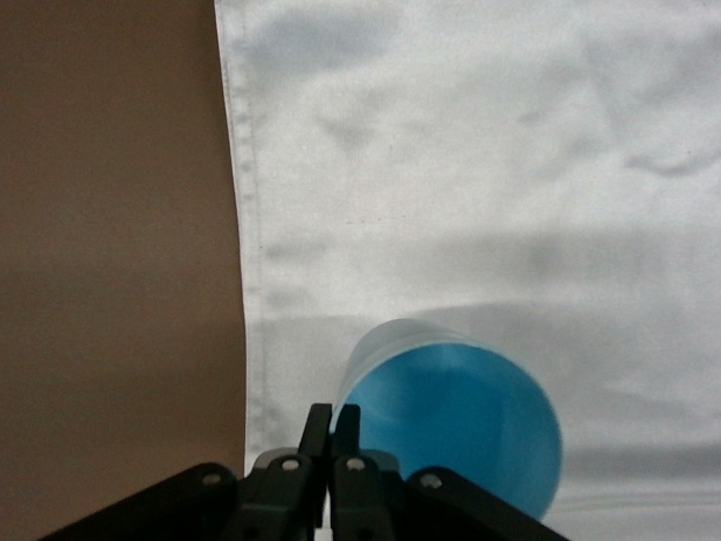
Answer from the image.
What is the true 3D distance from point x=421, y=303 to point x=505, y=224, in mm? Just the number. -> 66
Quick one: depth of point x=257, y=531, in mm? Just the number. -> 86
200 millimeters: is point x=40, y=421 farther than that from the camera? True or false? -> True
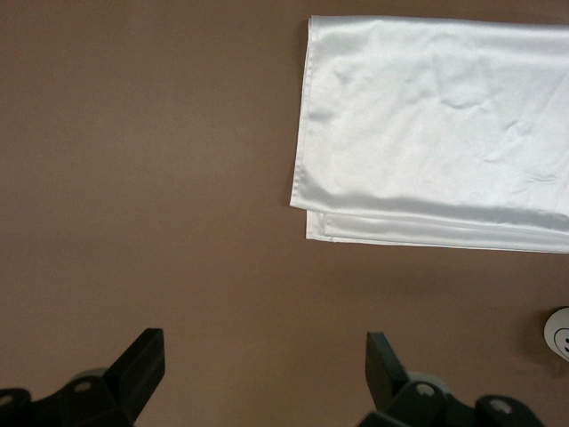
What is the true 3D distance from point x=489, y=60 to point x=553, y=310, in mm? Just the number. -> 434
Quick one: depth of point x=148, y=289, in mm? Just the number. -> 603
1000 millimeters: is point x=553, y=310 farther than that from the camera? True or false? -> False
